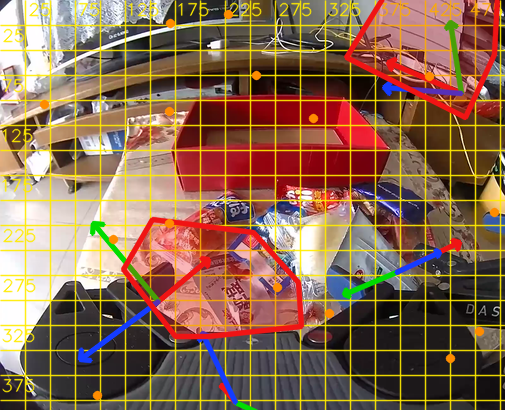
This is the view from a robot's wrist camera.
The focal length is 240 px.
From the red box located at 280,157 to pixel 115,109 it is 442 mm.
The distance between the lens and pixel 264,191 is 312 mm.
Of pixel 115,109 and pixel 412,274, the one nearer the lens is pixel 412,274.
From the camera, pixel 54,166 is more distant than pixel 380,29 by 95 mm.
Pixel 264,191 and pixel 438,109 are 487 mm apart.
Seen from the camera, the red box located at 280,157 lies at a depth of 277 mm.
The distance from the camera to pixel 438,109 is 392 mm.
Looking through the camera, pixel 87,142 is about 629 mm away.
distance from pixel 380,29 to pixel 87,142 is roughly 1088 mm
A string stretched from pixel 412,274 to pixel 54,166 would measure 1026 mm.
